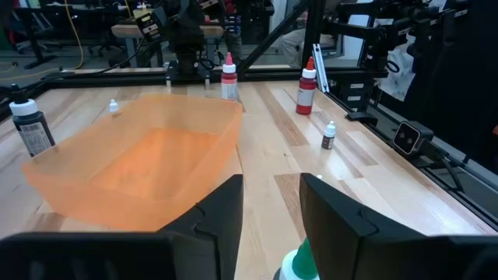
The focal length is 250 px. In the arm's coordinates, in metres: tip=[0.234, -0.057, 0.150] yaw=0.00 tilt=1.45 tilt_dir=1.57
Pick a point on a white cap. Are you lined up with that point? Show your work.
White cap: pixel (25, 109)
Going straight down, the gripper lands: below the image
Error right in the image ≈ -0.315 m
Error up in the image ≈ 0.233 m
Image right, in the arm's axes = (cos(yaw), sin(yaw)) = (cos(0.00), sin(0.00)) = (1.000, 0.000)
Image up, in the arm's axes = (-sin(yaw), cos(yaw)) = (0.000, 1.000)
Move = error right · image right + error up · image up = -0.315 · (1.000, 0.000) + 0.233 · (0.000, 1.000) = (-0.315, 0.233) m
New position = tip + move = (0.234, -0.057) + (-0.315, 0.233) = (-0.081, 0.176) m
Distance to move = √((-0.315)² + 0.233²) = 0.392 m
Lined up (within 0.02 m)? 0.392 ≥ 0.02, so no
